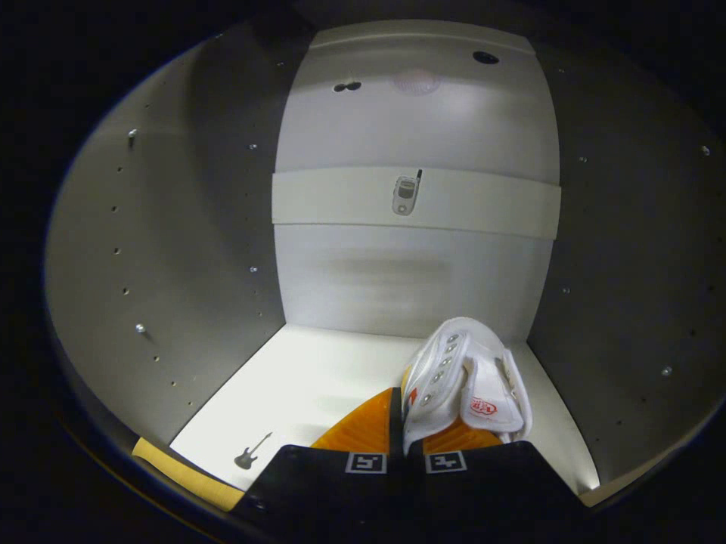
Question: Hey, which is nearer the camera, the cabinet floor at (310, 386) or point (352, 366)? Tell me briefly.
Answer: Should be the cabinet floor at (310, 386).

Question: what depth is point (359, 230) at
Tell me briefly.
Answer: Around 27 centimeters.

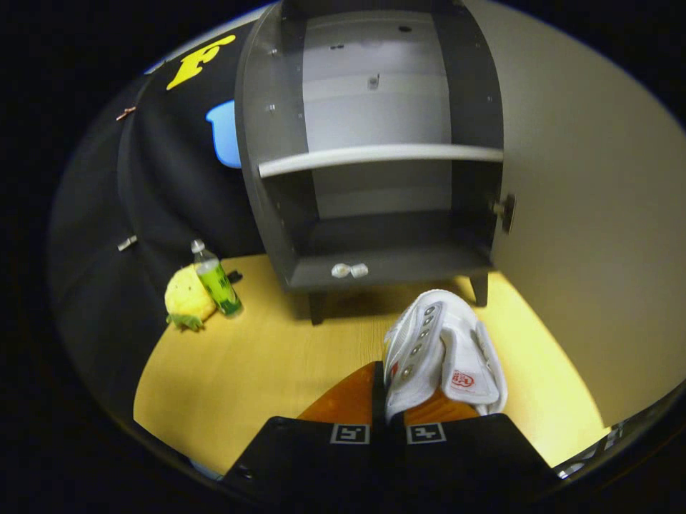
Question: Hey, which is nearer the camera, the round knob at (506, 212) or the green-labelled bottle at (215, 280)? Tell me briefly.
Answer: Should be the round knob.

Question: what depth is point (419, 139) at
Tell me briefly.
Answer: Around 46 centimeters.

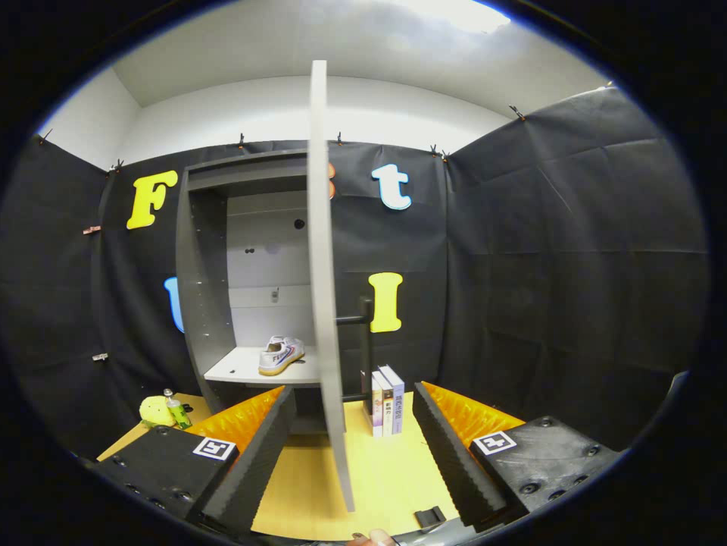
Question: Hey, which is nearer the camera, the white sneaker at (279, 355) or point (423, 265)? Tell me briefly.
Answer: Should be the white sneaker at (279, 355).

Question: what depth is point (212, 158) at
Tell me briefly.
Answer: Around 91 centimeters.

